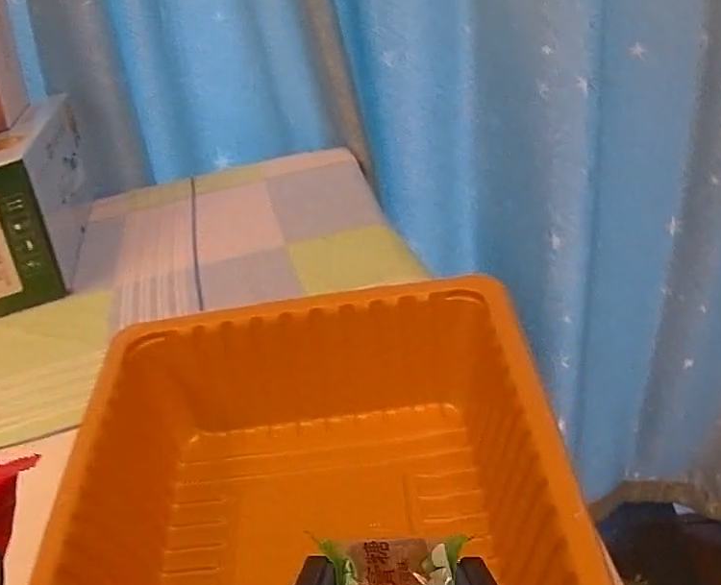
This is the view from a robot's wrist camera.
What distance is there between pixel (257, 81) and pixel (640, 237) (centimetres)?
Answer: About 51.7 cm.
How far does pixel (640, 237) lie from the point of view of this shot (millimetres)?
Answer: About 884 mm.
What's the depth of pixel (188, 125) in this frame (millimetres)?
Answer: About 867 mm.
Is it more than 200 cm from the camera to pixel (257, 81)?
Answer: No.
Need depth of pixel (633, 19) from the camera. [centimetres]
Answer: About 72.9 cm.
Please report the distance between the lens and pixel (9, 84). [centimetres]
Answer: About 64.2 cm.
